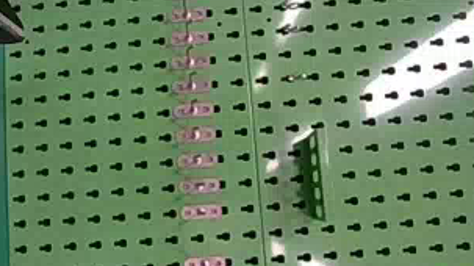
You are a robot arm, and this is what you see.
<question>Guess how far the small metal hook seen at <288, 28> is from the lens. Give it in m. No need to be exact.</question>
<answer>Around 0.68 m.</answer>
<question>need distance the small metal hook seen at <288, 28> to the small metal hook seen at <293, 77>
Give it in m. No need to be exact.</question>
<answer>0.10 m or so.</answer>
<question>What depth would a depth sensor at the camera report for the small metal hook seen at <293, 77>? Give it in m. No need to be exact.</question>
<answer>0.67 m.</answer>
